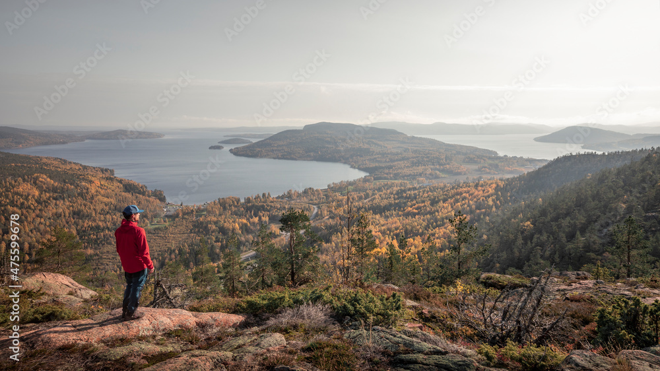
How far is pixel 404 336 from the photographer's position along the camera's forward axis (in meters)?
6.41

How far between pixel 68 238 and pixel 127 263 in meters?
27.7

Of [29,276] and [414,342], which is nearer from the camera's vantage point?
[414,342]

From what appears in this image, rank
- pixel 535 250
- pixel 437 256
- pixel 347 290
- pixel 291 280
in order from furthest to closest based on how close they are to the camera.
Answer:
pixel 535 250
pixel 437 256
pixel 291 280
pixel 347 290

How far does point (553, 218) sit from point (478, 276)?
6159 cm

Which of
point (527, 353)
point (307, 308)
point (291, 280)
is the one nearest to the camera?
point (527, 353)

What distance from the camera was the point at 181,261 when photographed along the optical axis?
4134 cm

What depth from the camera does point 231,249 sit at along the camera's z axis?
2981 cm

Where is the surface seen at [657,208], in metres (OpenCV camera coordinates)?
(61.18, 4.38, 48.94)

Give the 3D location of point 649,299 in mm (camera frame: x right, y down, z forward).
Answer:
(15334, 5471, 12570)

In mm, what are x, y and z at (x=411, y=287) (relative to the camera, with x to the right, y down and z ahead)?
(5584, 6986, 17922)

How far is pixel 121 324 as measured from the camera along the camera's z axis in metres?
6.34

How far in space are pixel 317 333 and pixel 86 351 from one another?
15.8ft

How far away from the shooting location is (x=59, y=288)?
13164mm

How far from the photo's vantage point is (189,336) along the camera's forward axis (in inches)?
254

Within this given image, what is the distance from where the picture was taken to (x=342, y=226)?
59.7 feet

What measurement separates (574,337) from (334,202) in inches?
497

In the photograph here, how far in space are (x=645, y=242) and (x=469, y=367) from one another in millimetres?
32875

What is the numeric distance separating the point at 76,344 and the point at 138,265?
174cm

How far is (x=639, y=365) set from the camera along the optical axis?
4.45 meters

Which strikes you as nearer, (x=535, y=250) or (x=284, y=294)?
(x=284, y=294)

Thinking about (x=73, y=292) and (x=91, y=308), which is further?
(x=73, y=292)

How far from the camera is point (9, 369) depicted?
425 centimetres
